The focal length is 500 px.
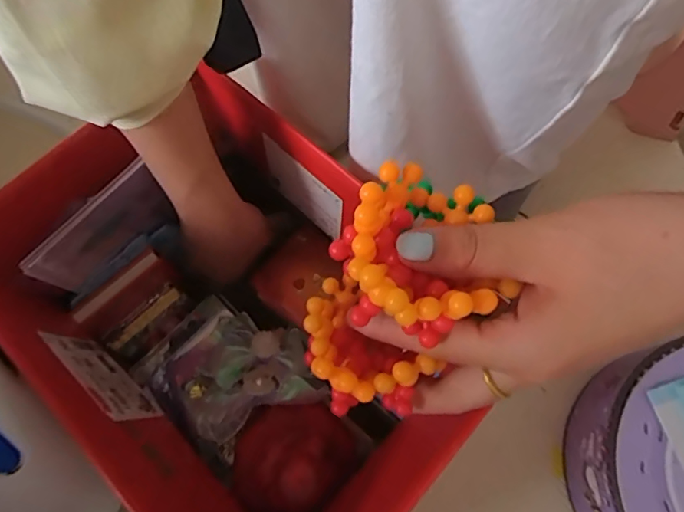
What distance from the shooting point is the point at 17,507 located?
11.47 inches

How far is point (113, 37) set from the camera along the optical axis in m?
0.20

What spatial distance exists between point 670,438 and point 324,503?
23.8cm

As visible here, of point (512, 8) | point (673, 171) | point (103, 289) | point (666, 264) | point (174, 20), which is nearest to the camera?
point (666, 264)

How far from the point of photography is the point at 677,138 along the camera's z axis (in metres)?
0.53

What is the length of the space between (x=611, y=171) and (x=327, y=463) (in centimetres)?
44.3

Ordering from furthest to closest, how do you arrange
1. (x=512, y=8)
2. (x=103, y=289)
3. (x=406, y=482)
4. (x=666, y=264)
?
(x=103, y=289) → (x=406, y=482) → (x=512, y=8) → (x=666, y=264)

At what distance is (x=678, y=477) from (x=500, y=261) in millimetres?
270

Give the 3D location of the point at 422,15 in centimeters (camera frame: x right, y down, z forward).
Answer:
(3.4, -10.2, 21.2)

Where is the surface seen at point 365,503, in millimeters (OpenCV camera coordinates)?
(12, 130, 263)

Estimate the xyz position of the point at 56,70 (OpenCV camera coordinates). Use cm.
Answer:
(-11.9, -7.7, 20.8)

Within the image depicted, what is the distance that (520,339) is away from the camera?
0.17 m

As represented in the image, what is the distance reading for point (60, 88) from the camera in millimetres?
217

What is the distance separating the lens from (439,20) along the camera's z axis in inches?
8.70

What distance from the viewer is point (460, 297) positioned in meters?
0.16

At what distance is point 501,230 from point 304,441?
20.9cm

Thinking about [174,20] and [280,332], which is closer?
[174,20]

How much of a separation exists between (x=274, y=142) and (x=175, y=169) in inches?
3.24

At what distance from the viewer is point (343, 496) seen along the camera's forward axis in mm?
300

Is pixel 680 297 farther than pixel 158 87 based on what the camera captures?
No

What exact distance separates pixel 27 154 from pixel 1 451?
46.9 cm

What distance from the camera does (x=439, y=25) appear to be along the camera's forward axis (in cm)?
22.4

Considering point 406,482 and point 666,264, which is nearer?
point 666,264
